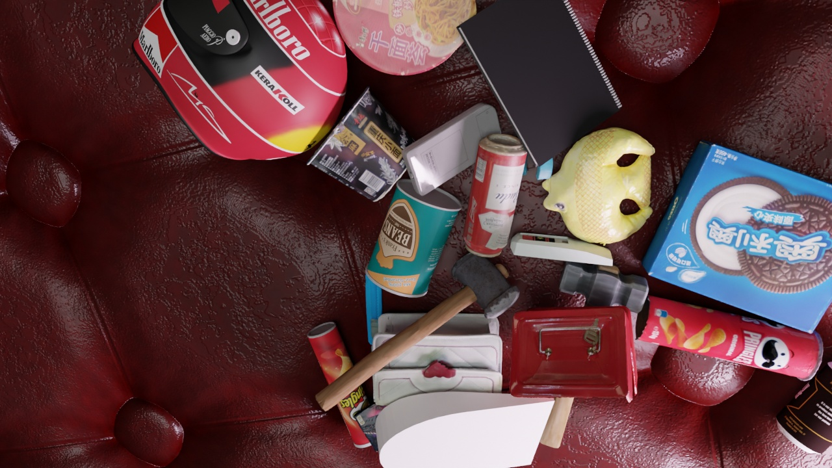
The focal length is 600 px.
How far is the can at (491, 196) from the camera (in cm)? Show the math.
Opposite edges: (506, 134), (481, 256)
Physical size across the line of sight ≈ 17.6 cm
Size in the image = sqrt((506 - 481)^2 + (256 - 134)^2) = 125 px
Depth = focal length * physical size / size in the image = 600 * 17.6 / 125 = 84.5 cm
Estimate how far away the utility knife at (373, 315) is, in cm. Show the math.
Opposite edges: (371, 281), (371, 346)
Physical size across the line of sight ≈ 10.8 cm
Size in the image = 346 - 281 = 65 px
Depth = focal length * physical size / size in the image = 600 * 10.8 / 65 = 99.7 cm
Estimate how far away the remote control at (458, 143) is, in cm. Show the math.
Opposite edges: (409, 174), (498, 118)
Physical size across the line of sight ≈ 14.5 cm
Size in the image = sqrt((498 - 409)^2 + (174 - 118)^2) = 105 px
Depth = focal length * physical size / size in the image = 600 * 14.5 / 105 = 82.9 cm
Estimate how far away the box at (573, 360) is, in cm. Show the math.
Opposite edges: (511, 353), (635, 353)
Physical size across the line of sight ≈ 17.5 cm
Size in the image = 635 - 511 = 124 px
Depth = focal length * physical size / size in the image = 600 * 17.5 / 124 = 84.7 cm
